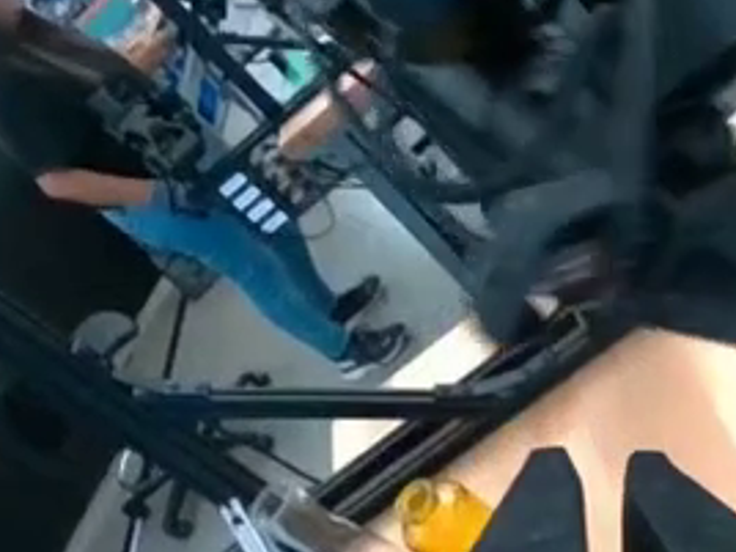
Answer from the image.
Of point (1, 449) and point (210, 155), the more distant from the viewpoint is point (1, 449).
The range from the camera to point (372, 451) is 0.86 meters.
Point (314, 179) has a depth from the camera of 2.27 meters.
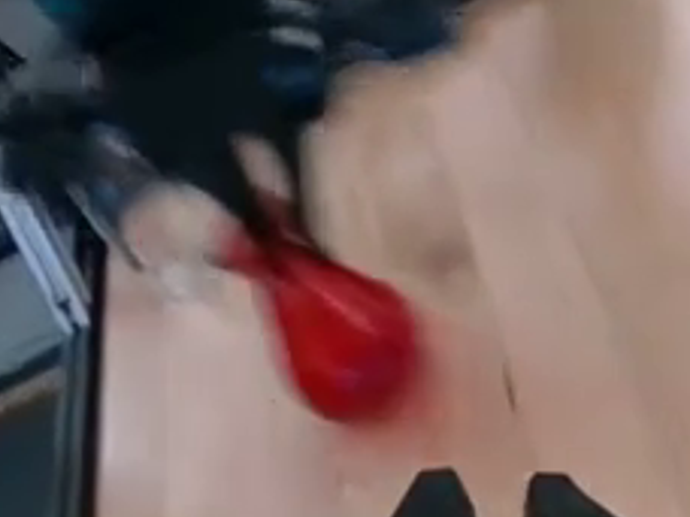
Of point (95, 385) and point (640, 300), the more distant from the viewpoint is point (95, 385).
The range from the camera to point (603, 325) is 0.42 meters.
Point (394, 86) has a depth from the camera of 0.62 meters.
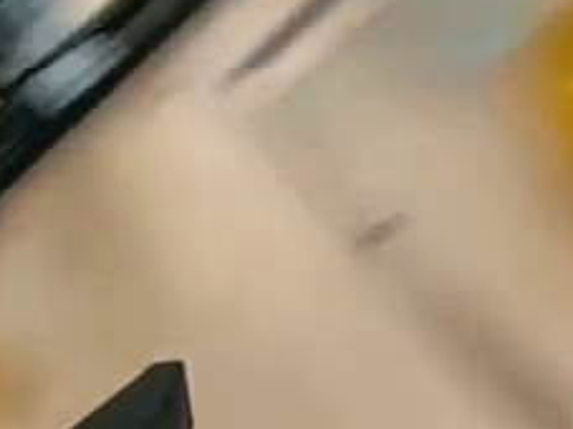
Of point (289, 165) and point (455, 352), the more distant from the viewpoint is point (289, 165).
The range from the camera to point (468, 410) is 0.46 meters.
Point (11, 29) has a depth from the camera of 0.71 meters.
